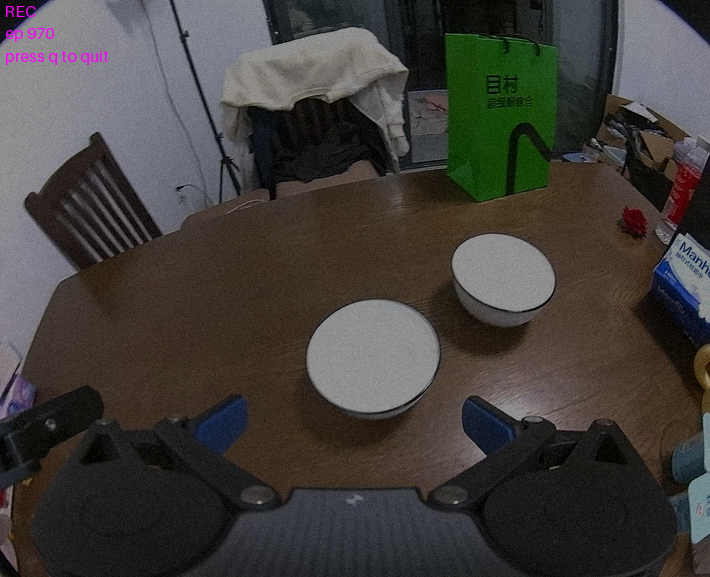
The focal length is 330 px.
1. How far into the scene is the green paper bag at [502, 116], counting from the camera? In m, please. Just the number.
0.386
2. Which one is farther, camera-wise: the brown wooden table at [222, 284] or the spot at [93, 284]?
spot at [93, 284]
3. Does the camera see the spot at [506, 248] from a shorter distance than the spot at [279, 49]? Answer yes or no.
Yes.
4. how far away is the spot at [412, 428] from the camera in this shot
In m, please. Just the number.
0.298
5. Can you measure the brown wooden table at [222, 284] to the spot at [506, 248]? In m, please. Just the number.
0.387
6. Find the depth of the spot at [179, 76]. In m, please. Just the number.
1.035
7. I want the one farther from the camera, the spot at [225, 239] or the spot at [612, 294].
spot at [225, 239]
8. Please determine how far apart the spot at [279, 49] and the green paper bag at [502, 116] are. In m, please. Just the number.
0.927
